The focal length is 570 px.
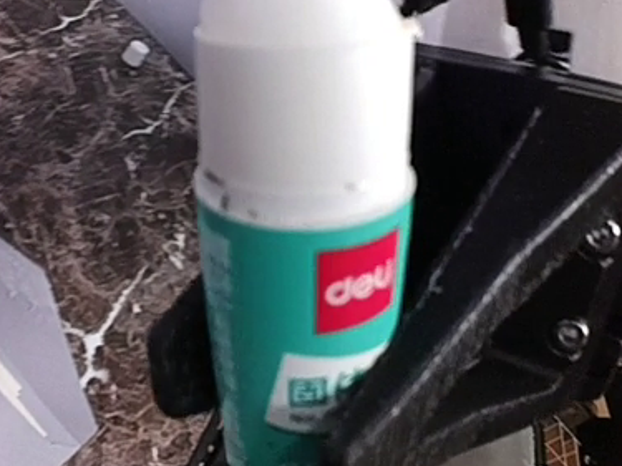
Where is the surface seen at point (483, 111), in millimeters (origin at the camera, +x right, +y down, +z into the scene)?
(35, -24, 109)

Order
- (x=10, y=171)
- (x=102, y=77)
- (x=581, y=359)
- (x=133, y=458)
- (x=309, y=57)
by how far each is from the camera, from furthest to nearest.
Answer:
(x=102, y=77), (x=10, y=171), (x=133, y=458), (x=581, y=359), (x=309, y=57)

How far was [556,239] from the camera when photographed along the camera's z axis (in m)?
0.08

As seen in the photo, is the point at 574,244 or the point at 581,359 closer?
the point at 574,244

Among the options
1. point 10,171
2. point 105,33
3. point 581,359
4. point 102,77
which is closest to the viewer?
point 581,359

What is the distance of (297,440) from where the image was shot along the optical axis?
67 mm

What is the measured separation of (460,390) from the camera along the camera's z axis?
89 mm

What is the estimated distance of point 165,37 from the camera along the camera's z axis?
779 millimetres

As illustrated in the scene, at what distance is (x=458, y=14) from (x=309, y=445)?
0.363ft

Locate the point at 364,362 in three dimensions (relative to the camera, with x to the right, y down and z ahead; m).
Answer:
(0.006, 0.015, 0.065)

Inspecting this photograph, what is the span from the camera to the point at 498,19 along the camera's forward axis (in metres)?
0.12

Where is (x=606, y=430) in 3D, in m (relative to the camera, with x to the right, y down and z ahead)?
(1.794, 1.230, 3.030)

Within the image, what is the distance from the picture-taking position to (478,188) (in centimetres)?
11.5

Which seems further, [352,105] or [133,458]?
[133,458]

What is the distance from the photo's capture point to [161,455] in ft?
1.27

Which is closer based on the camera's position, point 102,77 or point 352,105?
point 352,105

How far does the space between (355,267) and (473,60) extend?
0.243 feet

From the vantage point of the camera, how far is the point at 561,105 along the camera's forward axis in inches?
3.63

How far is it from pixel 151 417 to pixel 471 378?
1.168ft

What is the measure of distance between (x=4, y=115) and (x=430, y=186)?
17.65 inches

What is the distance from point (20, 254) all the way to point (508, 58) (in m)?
0.34

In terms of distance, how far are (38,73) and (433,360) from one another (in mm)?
554

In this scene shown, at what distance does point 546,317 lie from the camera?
0.339 feet
